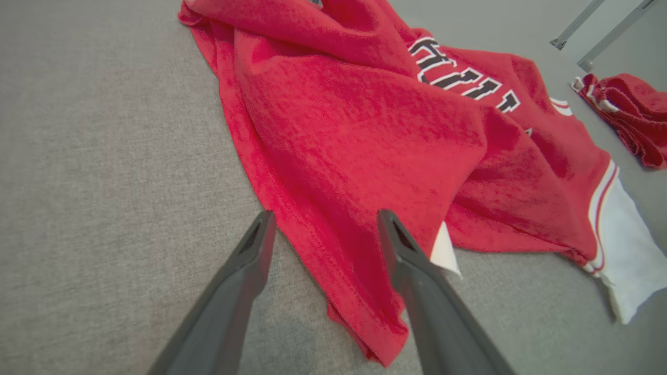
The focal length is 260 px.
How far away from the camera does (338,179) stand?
138 millimetres

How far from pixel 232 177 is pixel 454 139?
0.434ft

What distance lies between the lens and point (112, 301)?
110mm

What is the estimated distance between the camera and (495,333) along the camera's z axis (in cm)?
15.3

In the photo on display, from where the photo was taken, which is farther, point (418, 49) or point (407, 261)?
point (418, 49)

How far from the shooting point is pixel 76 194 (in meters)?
0.126

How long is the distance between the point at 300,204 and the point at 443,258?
3.29 inches

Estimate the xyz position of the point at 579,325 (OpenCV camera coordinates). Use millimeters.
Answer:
(178, 91, 175)

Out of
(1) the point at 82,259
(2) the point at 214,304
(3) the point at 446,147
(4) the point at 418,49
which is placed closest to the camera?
(2) the point at 214,304

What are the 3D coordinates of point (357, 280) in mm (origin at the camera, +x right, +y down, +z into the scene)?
(13, 42, 134)

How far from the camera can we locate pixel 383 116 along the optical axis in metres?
0.150

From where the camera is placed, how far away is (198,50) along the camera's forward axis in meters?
0.201

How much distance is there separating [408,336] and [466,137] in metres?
0.117

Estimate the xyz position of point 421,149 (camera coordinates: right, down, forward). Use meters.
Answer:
(0.051, -0.029, 0.149)

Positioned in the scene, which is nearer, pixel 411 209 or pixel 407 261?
pixel 407 261

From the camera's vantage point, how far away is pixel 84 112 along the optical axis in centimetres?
14.9

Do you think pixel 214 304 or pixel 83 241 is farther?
pixel 83 241

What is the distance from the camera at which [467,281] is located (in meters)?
0.162

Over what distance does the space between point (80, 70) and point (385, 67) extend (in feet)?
0.677

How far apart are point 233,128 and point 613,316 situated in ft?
1.041

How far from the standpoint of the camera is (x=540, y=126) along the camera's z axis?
0.185 metres

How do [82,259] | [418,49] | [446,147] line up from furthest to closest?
1. [418,49]
2. [446,147]
3. [82,259]

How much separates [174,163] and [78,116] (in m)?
0.069
